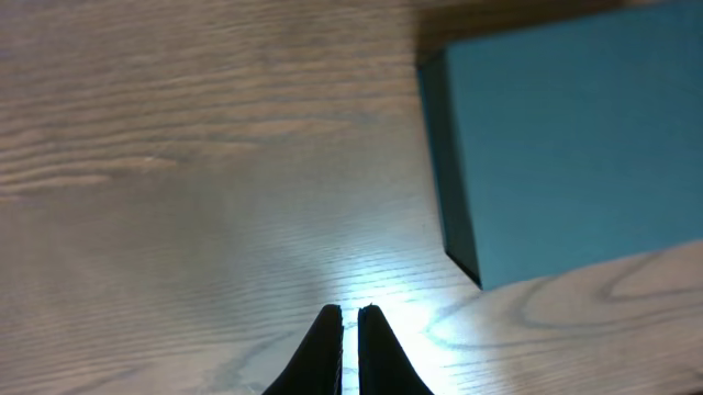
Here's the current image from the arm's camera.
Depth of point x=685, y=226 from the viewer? 274 millimetres
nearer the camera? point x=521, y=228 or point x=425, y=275 Point x=521, y=228
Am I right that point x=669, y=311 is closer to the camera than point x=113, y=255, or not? No
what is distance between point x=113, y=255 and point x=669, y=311 572 millimetres
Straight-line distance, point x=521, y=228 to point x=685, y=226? 134 millimetres
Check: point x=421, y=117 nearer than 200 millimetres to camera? No
